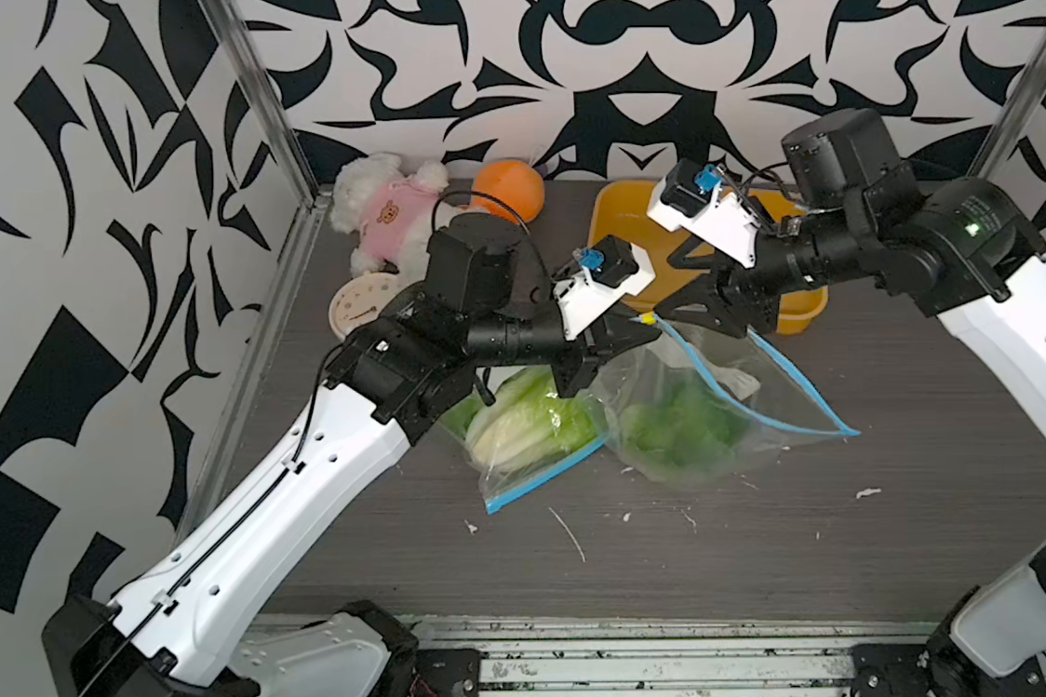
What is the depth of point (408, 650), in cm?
66.6
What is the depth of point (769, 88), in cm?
112.6
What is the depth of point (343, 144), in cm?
120.1
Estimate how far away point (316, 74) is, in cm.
109.1
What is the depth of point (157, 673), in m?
0.376
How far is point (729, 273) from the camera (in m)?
0.551
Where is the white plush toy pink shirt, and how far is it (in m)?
(376, 198), 1.088 m
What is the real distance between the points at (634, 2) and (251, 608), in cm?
87.9
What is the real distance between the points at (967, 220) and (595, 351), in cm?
28.7
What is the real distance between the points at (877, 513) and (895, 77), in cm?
66.7
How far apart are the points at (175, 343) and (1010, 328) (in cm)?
93.4
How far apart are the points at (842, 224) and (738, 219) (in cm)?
7.5
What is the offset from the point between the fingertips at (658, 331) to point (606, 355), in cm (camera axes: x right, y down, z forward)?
-4.8, 1.1, -8.1
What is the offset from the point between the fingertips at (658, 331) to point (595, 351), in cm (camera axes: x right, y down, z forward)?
-5.7, 0.7, -8.5
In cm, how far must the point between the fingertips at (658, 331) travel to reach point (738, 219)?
16.6
